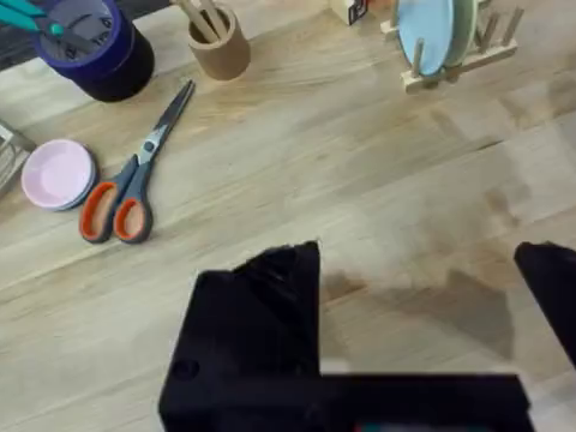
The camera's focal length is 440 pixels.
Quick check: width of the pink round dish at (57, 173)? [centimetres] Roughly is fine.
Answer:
Roughly 8 cm
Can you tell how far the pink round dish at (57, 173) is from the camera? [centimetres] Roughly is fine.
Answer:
Roughly 49 cm
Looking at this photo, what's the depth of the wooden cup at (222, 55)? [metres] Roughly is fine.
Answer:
Roughly 0.47 m
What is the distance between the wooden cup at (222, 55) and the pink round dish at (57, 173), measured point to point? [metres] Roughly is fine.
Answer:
Roughly 0.23 m
